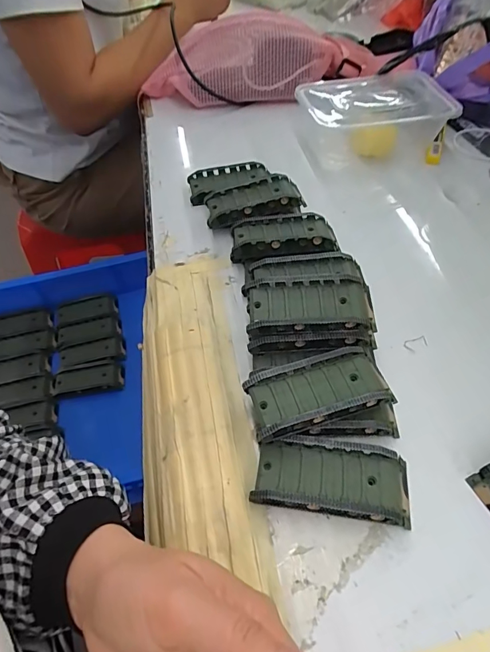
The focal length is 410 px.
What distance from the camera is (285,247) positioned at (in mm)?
370

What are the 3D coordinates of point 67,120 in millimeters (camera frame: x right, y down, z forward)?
(-292, -339, 673)

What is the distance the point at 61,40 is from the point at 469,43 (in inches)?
20.19

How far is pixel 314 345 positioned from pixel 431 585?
0.162m

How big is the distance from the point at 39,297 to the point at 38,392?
0.556 feet

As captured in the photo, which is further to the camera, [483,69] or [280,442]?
[483,69]

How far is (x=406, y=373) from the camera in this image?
32.5cm

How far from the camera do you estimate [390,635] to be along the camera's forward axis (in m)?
0.225

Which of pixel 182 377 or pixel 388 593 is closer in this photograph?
pixel 388 593

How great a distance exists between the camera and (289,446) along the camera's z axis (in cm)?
27.7

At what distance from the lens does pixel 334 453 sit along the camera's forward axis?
0.895 ft

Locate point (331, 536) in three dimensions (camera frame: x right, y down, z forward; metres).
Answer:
(0.053, 0.129, 0.255)

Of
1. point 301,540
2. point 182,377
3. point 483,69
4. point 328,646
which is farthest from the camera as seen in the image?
point 483,69

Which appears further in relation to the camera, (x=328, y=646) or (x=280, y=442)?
(x=280, y=442)

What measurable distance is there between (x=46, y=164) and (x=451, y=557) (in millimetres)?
787

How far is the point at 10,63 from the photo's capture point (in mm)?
571

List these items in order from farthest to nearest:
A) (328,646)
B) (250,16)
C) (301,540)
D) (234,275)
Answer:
(250,16) → (234,275) → (301,540) → (328,646)

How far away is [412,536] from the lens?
0.829 ft

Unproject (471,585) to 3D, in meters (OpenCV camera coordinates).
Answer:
(0.129, 0.148, 0.237)

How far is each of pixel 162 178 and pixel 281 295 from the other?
0.261m

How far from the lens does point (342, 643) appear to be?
22.4 cm

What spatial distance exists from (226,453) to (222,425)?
0.021 metres

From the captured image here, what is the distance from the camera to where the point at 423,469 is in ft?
0.911
